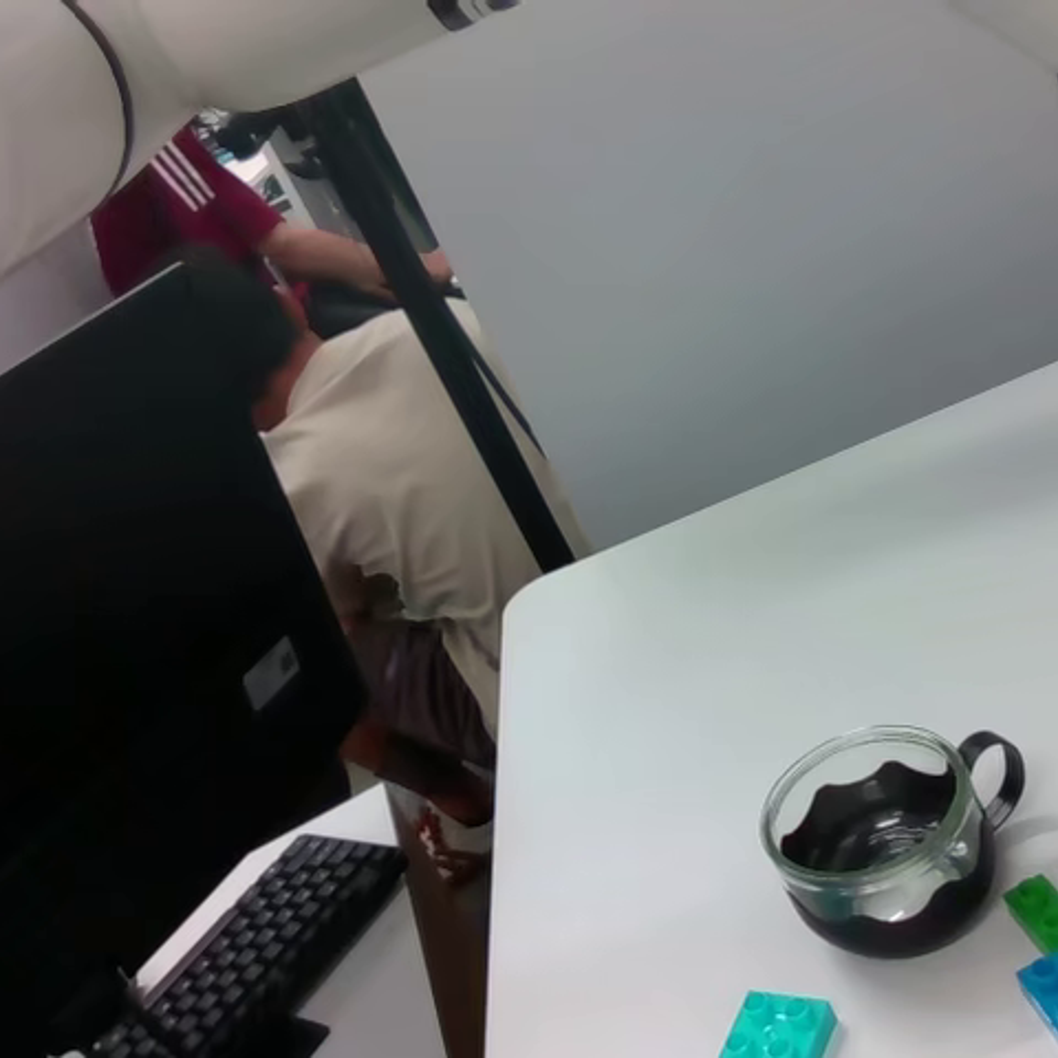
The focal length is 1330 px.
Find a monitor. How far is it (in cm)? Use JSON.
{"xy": [113, 664], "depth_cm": 79.2}
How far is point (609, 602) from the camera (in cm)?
74.7
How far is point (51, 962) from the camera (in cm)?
76.4
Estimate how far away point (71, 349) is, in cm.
75.6
